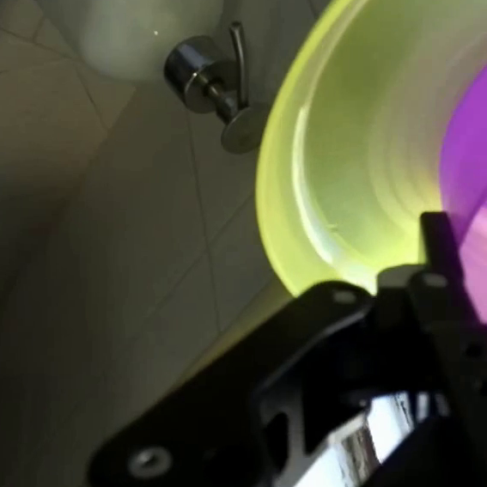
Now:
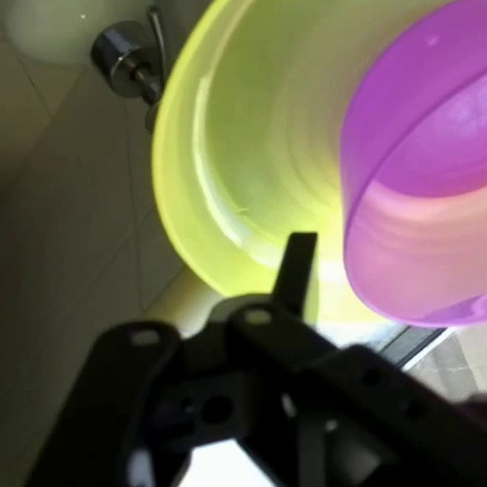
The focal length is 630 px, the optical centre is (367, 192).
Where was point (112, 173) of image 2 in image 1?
[177, 187]
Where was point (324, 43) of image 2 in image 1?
[429, 52]
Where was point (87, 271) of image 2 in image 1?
[154, 287]
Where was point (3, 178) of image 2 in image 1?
[60, 192]
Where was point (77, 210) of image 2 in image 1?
[140, 225]
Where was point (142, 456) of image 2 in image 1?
on the gripper
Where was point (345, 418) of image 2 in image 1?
on the gripper
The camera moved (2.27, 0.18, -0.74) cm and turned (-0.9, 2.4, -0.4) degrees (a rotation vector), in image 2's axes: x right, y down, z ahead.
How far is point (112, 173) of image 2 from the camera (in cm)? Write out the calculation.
Match in image 1: (177, 187)
Lens distortion: small
Without the rotation = (177, 187) rotated by (0.9, -2.4, 0.4) degrees = (148, 176)
Disparity in x = 148 - 112 = 36 px
Pixels from centre = 148 - 367 = -219 px
Depth = (focal length * move right - pixels from centre * move ahead) / disparity = (630 * 2.27 - (-219) * (-0.74)) / 36 = (1430.1 - 162.06) / 36 = 1268.04 / 36 = 35.2 cm
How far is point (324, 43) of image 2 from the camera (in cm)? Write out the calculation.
Match in image 1: (429, 52)
Lens distortion: small
Without the rotation = (429, 52) rotated by (0.9, -2.4, 0.4) degrees = (404, 42)
Disparity in x = 404 - 324 = 80 px
Pixels from centre = 404 - 367 = 37 px
Depth = (focal length * move right - pixels from centre * move ahead) / disparity = (630 * 2.27 - 37 * (-0.74)) / 80 = (1430.1 - (-27.38)) / 80 = 1457.48 / 80 = 18.2 cm
